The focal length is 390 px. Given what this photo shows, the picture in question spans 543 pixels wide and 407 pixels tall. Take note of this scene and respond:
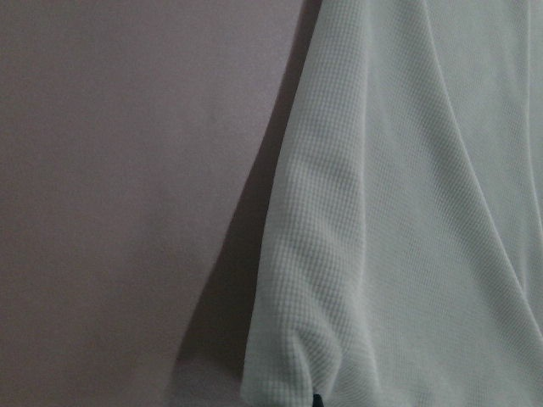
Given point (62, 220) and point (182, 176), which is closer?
point (62, 220)

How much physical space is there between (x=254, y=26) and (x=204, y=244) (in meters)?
0.102

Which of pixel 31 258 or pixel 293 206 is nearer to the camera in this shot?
pixel 31 258

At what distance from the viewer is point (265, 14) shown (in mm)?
185

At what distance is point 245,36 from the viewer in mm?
179

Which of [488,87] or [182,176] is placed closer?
[182,176]

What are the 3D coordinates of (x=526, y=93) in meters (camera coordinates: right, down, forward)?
(0.195, -0.086, 0.301)

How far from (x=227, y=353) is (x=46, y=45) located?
134mm

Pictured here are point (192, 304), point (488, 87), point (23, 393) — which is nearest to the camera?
point (23, 393)

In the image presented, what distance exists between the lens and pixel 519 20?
0.304 metres

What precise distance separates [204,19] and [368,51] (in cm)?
8.9

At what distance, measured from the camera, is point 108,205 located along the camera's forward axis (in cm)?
14.3

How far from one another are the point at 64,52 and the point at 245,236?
0.318 ft

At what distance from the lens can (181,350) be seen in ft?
0.500

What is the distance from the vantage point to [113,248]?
0.469 ft

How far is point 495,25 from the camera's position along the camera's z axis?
285mm

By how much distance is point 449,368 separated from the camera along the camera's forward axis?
0.755 feet

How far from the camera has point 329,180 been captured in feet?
0.565

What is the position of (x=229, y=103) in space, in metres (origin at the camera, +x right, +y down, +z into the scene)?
(-0.018, -0.045, 0.172)

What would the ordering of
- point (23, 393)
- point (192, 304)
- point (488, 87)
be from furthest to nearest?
point (488, 87) > point (192, 304) > point (23, 393)

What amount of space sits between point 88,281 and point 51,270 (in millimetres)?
13

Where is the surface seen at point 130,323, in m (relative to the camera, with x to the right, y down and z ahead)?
(-0.052, 0.043, 0.144)

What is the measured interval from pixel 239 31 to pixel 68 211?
10.6 centimetres
